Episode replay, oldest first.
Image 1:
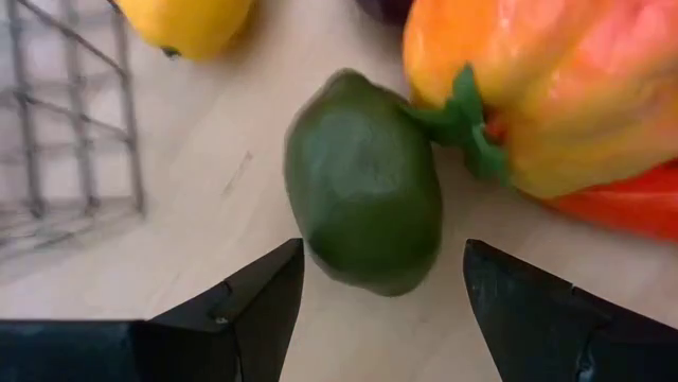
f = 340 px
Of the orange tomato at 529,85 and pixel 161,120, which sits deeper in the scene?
Pixel 161,120.

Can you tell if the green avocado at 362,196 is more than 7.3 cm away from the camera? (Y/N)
Y.

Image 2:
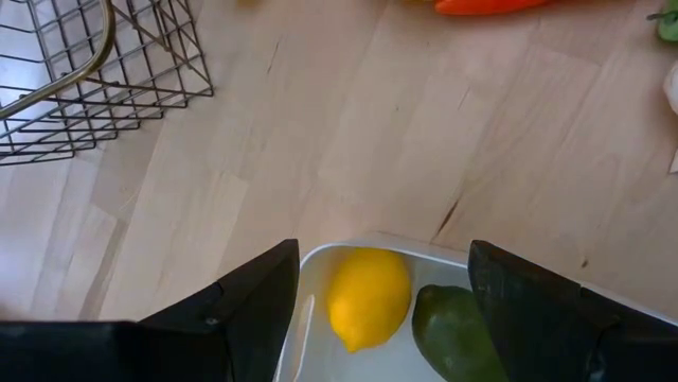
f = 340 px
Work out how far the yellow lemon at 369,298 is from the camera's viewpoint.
19.8 cm.

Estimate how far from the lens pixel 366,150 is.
24.4 cm.

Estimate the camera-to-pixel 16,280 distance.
33.0 cm.

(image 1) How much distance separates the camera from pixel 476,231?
14.0 cm.

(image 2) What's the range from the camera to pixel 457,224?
23.3 cm.

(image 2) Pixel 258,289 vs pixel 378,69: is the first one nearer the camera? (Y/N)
Y.

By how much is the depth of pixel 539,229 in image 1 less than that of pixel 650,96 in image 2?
6.5 cm.

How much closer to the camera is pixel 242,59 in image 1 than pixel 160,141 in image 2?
13.7 cm.

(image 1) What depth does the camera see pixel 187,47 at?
11.8 cm.

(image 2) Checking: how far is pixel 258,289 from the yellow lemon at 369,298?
13.7 cm.

